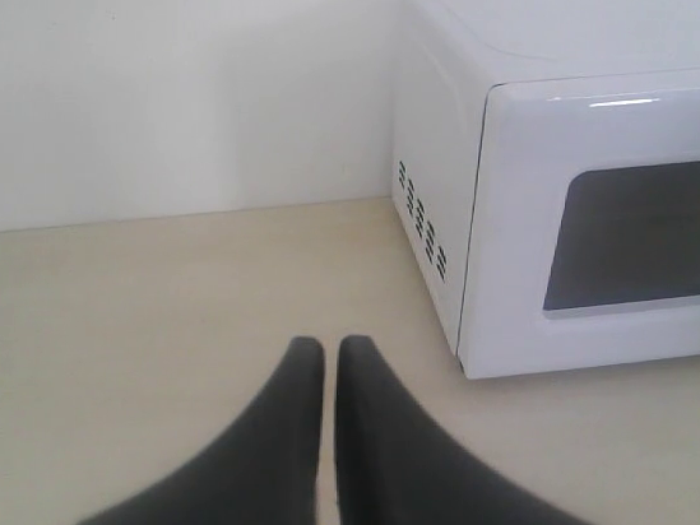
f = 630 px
**Question:** which is nearer, point (x=531, y=86) or point (x=58, y=427)
**Answer:** Point (x=531, y=86).

**Question:** Which is nearer to us in this shot, point (x=687, y=7) or point (x=590, y=50)?
**Answer:** Point (x=590, y=50).

**Question:** Camera distance of point (x=107, y=483), in mm?
**Answer:** About 430 millimeters.

**Question:** What's the distance between point (x=58, y=427) and point (x=54, y=389), in mm?
**Answer:** About 41 millimeters.

**Question:** Estimate depth: point (x=310, y=424). I need it in mm.
**Answer:** About 86 millimeters.

